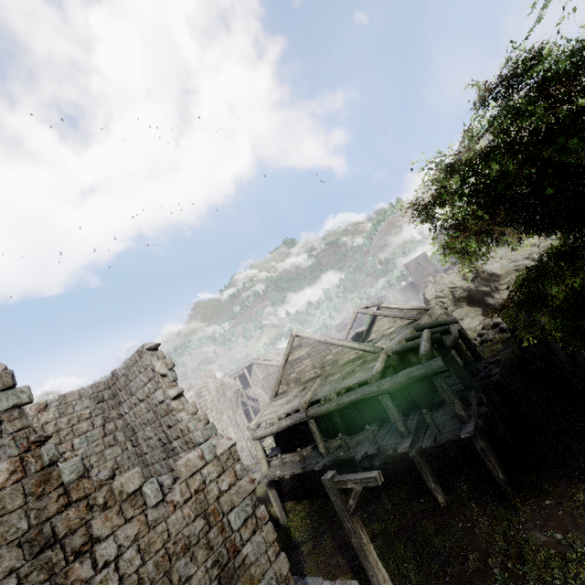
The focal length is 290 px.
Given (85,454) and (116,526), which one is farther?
(85,454)

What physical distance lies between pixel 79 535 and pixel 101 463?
610cm

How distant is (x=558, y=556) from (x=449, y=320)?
10.9m

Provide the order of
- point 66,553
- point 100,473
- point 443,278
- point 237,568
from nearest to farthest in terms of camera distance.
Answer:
point 66,553, point 100,473, point 237,568, point 443,278

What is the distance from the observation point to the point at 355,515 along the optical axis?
21.8ft

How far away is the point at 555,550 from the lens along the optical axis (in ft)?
24.6

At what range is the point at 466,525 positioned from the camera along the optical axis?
9734 mm

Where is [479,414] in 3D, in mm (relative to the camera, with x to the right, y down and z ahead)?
(7015, 4579, 10977)

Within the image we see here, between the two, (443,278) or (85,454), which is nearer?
(85,454)

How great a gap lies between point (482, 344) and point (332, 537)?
2076 cm

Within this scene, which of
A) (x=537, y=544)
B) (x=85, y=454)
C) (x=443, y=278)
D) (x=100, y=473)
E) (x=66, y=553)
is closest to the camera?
(x=66, y=553)

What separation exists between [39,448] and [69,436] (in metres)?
5.90

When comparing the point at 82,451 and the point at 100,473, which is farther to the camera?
the point at 82,451

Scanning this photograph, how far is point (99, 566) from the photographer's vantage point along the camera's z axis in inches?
209

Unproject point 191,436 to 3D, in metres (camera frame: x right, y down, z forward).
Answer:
(-3.03, 4.31, 8.77)

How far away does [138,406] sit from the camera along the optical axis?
34.4 ft

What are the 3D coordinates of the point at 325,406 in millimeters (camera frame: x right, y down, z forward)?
(1598, 5450, 14008)

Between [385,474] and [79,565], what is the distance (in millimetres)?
13489

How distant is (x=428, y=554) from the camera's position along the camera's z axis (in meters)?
9.48

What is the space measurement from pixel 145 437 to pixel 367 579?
8973 millimetres

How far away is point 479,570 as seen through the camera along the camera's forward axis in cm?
810

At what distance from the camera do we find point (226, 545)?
687cm

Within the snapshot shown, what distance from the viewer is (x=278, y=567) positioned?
7355 mm
